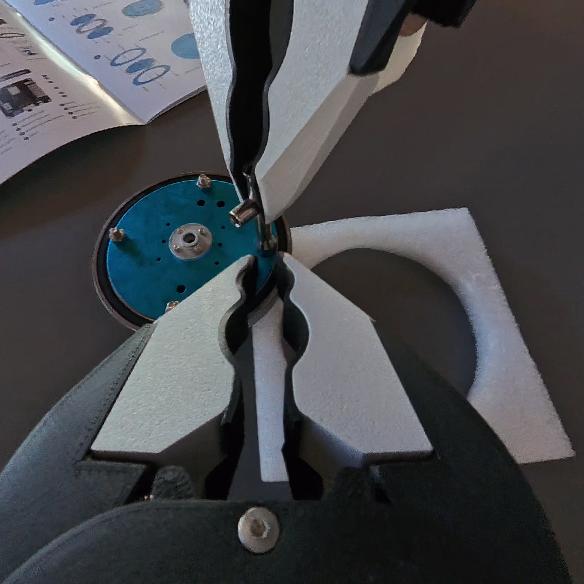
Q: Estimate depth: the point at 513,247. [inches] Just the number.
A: 7.7
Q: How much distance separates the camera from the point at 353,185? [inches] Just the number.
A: 8.3
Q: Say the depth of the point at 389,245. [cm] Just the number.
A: 18.4
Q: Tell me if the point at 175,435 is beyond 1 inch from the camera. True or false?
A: true
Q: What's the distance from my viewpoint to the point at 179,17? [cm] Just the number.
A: 29.4
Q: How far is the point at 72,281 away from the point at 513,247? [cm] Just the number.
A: 23.8
